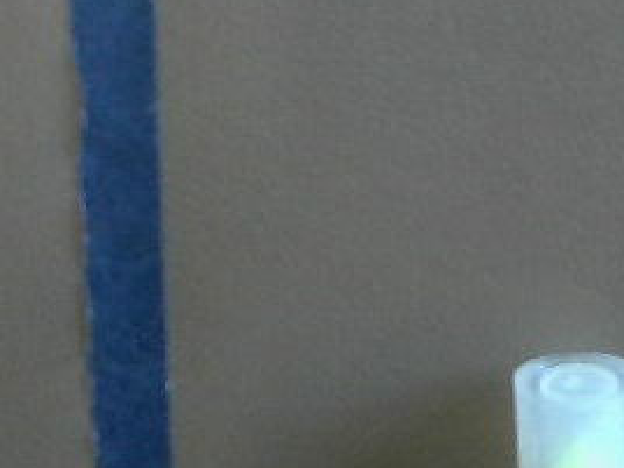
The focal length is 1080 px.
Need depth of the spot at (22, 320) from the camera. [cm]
14.6

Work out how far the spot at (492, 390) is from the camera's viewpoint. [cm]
14.0

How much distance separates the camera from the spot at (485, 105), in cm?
12.9

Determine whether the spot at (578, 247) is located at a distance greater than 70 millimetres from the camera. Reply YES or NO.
YES

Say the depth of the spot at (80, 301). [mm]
144

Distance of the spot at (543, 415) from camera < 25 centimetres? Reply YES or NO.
YES

